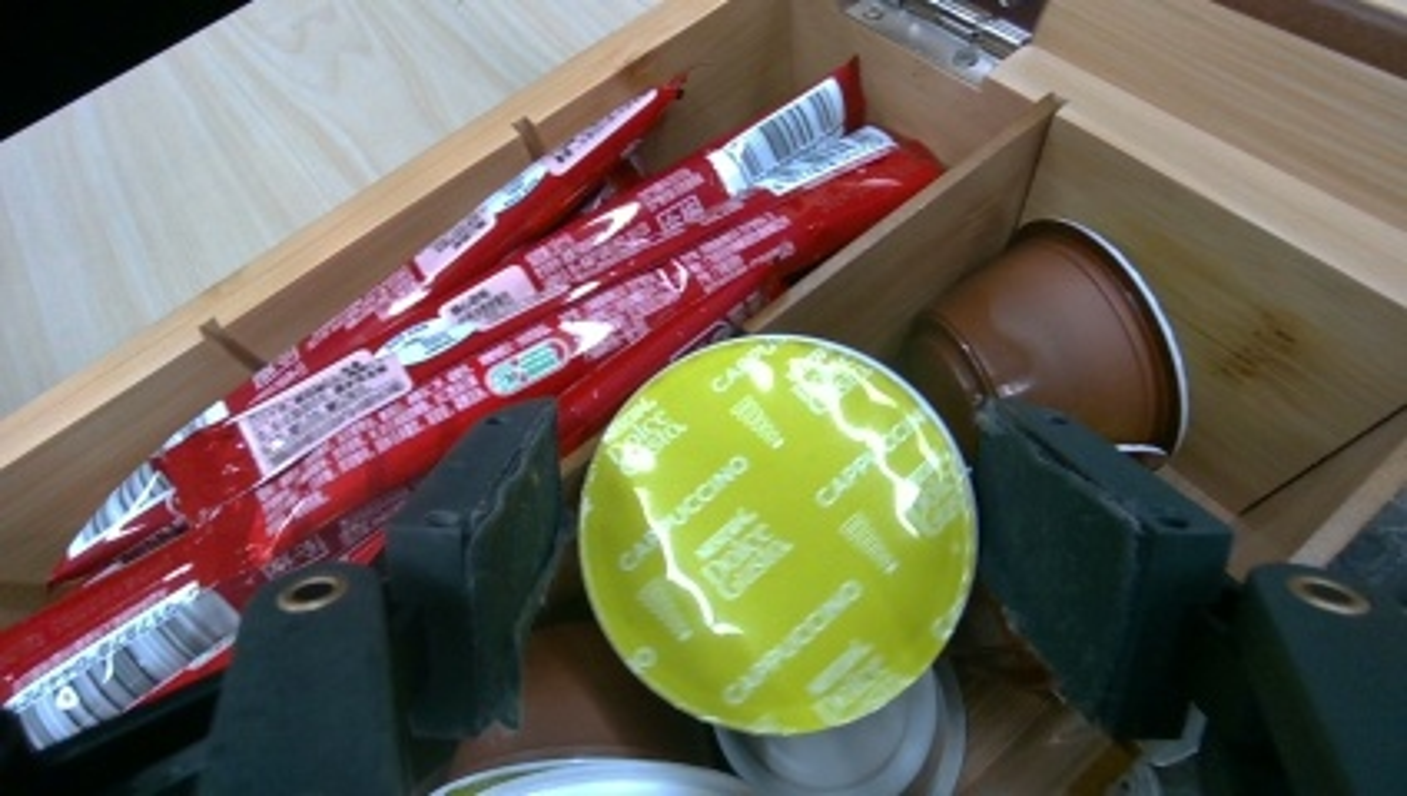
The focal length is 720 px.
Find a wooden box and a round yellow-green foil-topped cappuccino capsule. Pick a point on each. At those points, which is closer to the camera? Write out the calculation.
Wooden box: at (1169, 124), depth ≈ 11.8 cm
Round yellow-green foil-topped cappuccino capsule: at (778, 512), depth ≈ 8.3 cm
Compare the depths: 8.3 < 11.8
Closer to the camera: round yellow-green foil-topped cappuccino capsule
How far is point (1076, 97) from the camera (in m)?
0.12
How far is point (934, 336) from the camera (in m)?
0.14
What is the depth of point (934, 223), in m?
0.12
